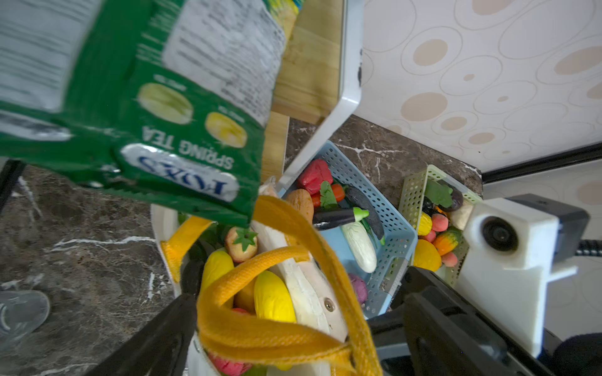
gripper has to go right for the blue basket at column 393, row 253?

Yep

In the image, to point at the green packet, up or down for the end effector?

up

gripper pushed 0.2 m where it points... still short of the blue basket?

Yep

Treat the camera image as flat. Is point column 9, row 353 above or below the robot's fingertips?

Below

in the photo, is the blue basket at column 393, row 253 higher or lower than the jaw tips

Higher

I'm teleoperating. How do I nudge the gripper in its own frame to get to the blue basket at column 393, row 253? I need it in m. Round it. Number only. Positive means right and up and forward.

0.22, -0.25, 0.30

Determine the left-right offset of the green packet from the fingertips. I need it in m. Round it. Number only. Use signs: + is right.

-0.06

